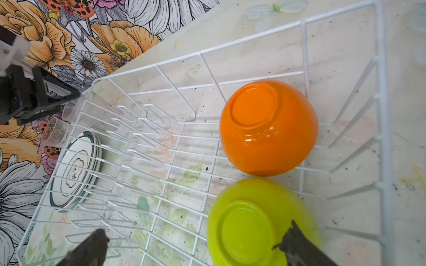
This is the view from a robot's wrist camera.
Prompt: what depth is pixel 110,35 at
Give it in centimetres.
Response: I'd estimate 52.8 cm.

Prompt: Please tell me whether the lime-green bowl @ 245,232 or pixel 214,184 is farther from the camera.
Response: Pixel 214,184.

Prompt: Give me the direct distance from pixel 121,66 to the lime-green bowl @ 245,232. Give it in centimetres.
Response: Straight line: 64.3 cm.

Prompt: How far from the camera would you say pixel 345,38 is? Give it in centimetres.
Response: Roughly 26.8 cm from the viewpoint.

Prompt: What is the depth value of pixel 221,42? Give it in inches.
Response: Looks like 15.4 in.

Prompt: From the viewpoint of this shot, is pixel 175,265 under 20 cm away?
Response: no

